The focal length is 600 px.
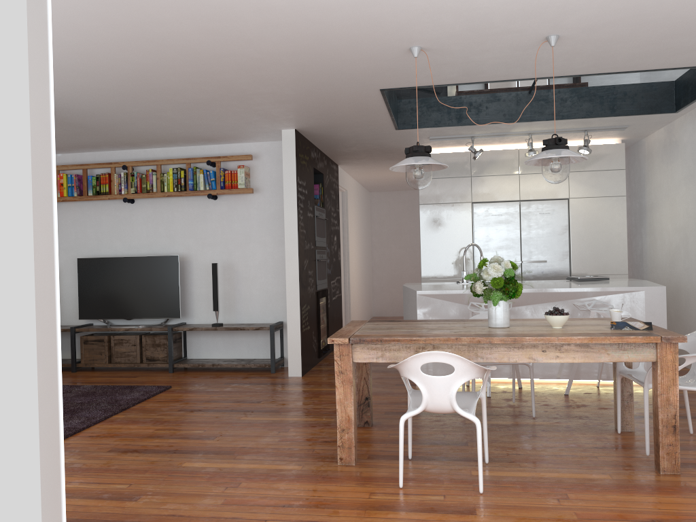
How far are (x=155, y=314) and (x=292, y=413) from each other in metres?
2.75

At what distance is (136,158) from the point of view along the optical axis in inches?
274

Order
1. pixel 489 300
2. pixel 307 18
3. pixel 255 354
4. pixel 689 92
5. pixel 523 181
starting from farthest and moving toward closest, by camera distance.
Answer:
pixel 523 181, pixel 255 354, pixel 689 92, pixel 489 300, pixel 307 18

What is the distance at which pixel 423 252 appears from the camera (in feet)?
24.3

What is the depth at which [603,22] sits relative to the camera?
3474 mm

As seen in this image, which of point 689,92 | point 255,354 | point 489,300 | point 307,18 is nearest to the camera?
point 307,18

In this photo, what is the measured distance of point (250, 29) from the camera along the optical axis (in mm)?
3443

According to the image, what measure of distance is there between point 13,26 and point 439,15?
90.2 inches

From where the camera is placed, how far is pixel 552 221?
23.5ft

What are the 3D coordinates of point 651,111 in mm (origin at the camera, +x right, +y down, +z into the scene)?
(2933, -1448, 5825)

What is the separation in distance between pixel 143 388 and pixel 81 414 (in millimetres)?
924

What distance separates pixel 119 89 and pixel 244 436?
8.93 ft

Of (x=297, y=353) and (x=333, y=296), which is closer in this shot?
(x=297, y=353)

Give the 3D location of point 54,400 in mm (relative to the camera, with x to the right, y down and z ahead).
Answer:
(-841, 401, 1729)

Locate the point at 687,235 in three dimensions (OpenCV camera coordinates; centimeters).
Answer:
(334, -25, 592)

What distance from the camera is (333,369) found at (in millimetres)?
6460

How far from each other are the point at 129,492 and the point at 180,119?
350 centimetres

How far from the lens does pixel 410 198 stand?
11997 mm

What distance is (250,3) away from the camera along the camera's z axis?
309cm

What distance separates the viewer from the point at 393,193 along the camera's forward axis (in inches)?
475

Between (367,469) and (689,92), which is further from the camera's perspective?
(689,92)

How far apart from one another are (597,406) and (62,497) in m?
3.99

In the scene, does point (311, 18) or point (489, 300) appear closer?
point (311, 18)
